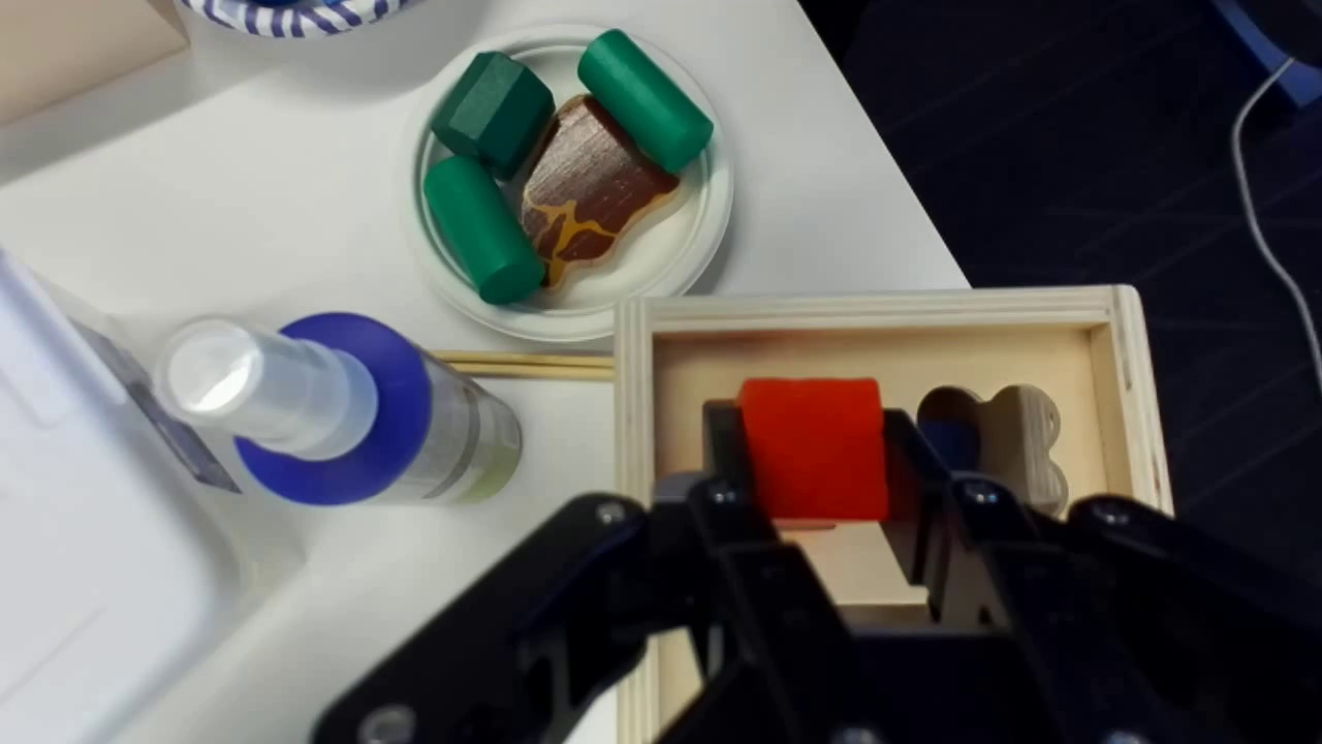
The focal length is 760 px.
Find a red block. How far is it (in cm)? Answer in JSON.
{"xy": [810, 416], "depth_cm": 15.7}
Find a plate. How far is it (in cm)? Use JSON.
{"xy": [663, 254], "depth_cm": 34.2}
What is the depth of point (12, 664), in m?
0.199
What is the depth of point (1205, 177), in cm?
117.3
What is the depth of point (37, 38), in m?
0.323
